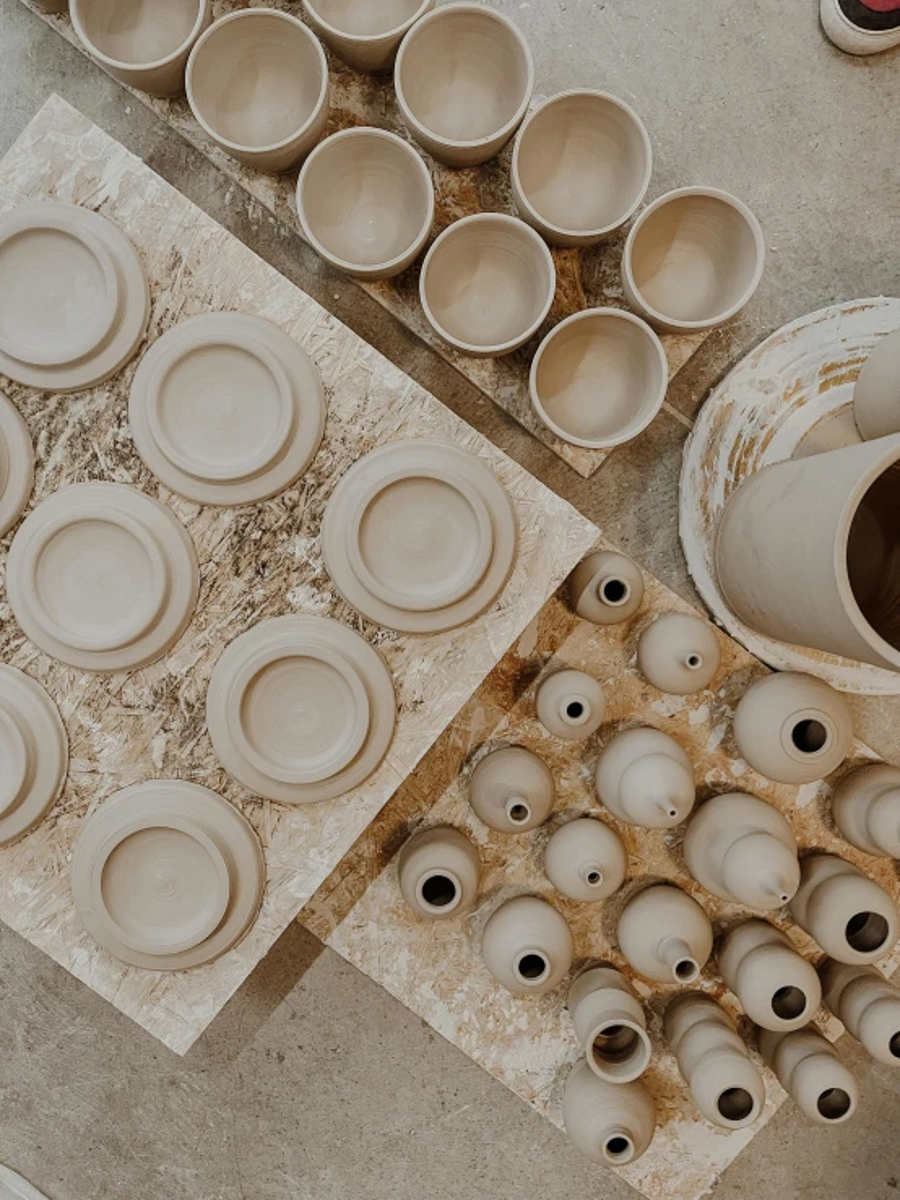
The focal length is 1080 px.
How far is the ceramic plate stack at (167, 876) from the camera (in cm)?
71.1
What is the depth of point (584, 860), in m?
0.778
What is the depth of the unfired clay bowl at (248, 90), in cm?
80.6
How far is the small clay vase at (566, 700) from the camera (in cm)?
77.4
